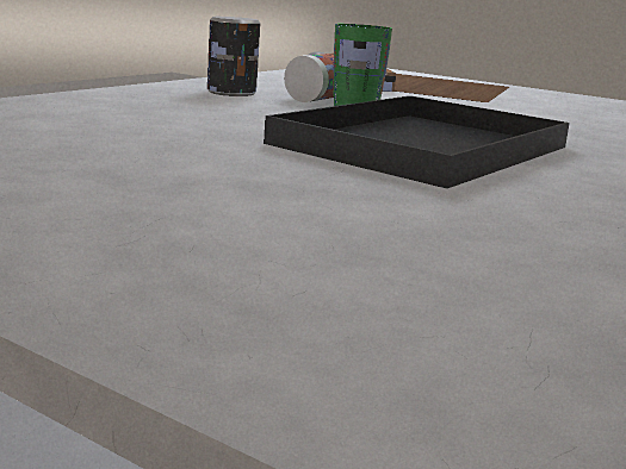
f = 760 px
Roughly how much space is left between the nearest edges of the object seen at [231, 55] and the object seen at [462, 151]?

About 22.7 cm

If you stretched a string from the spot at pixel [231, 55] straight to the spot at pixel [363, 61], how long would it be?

About 19.6 cm

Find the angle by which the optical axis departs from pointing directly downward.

About 71 degrees

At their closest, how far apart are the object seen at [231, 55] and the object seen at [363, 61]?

About 12.0 cm

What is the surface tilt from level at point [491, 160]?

About 90 degrees

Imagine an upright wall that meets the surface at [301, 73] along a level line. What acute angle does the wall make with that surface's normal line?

About 90 degrees

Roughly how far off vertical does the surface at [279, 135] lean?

About 0 degrees

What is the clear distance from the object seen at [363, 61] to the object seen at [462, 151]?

About 4.2 cm

